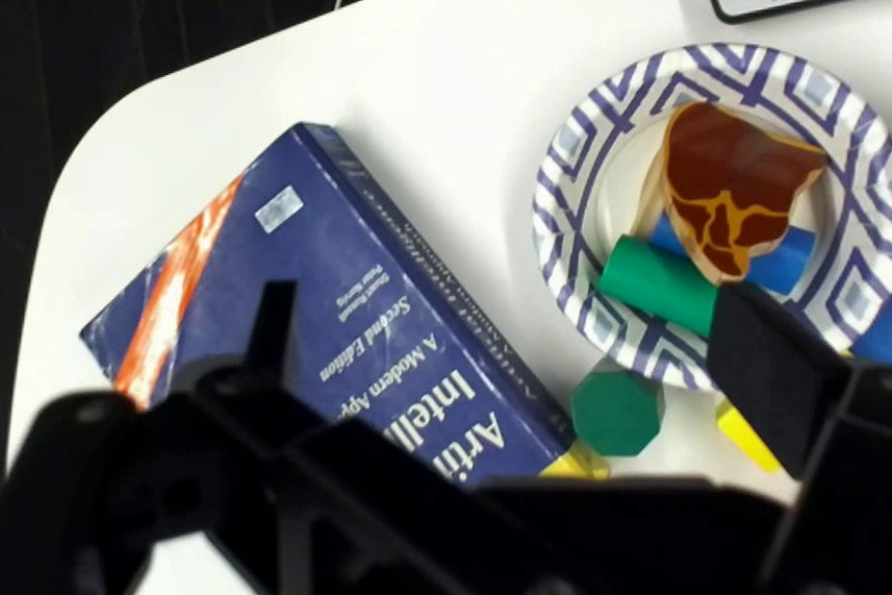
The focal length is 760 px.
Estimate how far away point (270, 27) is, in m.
1.381
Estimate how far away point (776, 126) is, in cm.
34.9
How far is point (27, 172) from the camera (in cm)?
168.1
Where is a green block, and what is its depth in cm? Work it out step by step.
Position in the image: (616, 411)
Opposite edges: (596, 454), (634, 373)
Apparent size = sqrt((634 - 596)^2 + (454 - 373)^2) = 89 px
Actual size: about 4.1 cm
Depth = focal length * actual size / apparent size = 760 * 4.1 / 89 = 35.0 cm
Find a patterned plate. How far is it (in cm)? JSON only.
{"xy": [571, 156], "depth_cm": 36.5}
